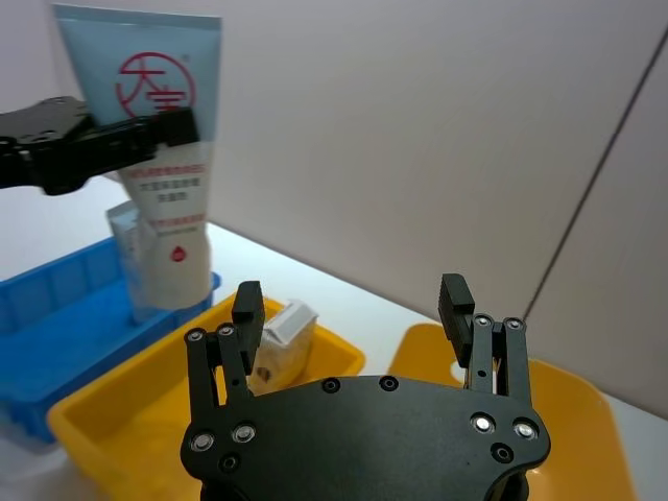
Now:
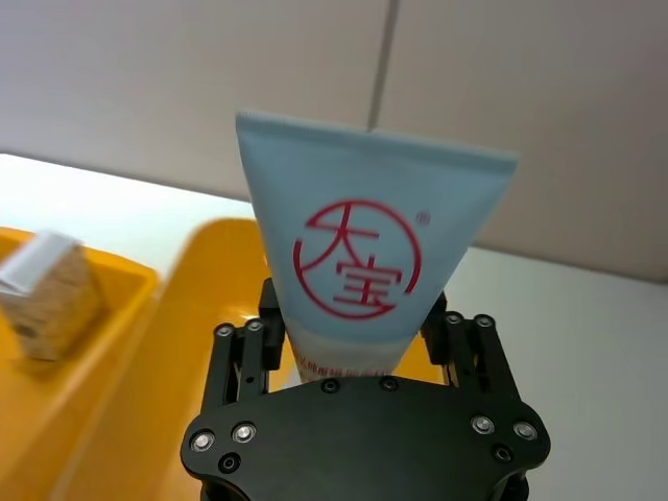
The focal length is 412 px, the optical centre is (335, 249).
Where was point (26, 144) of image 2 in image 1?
[248, 227]
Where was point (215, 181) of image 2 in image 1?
[389, 285]
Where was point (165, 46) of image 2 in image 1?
[387, 179]
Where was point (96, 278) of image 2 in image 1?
[311, 346]
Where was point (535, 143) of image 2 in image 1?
out of view
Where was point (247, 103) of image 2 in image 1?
[440, 230]
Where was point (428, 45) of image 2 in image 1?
[619, 213]
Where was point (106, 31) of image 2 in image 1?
[346, 162]
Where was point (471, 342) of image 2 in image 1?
on the gripper
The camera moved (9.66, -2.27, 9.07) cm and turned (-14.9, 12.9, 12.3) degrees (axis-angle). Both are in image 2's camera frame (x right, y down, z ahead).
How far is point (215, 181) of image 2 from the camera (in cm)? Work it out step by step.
Same point in image 1: (389, 285)
Lens distortion: small
With the camera's turn undone = (389, 285) rotated by (14.9, -12.9, -12.3) degrees = (291, 175)
Disparity in x = 291 − 215 = 76 px
Pixels from centre = 291 − 335 = -44 px
Depth = (focal length × move right − pixels from centre × move ahead) ÷ disparity = (412 × 9.66 − (-44) × 9.07) ÷ 76 = (3979.92 − (-399.08)) ÷ 76 = 4379 ÷ 76 = 57.6 cm
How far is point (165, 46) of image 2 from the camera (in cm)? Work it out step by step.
Same point in image 1: (387, 179)
Lens distortion: small
With the camera's turn undone = (387, 179) rotated by (14.9, -12.9, -12.3) degrees = (265, 61)
Disparity in x = 265 − 165 = 100 px
Pixels from centre = 265 − 335 = -70 px
Depth = (focal length × move right − pixels from centre × move ahead) ÷ disparity = (412 × 9.66 − (-70) × 9.07) ÷ 100 = (3979.92 − (-634.9)) ÷ 100 = 4614.82 ÷ 100 = 46.1 cm
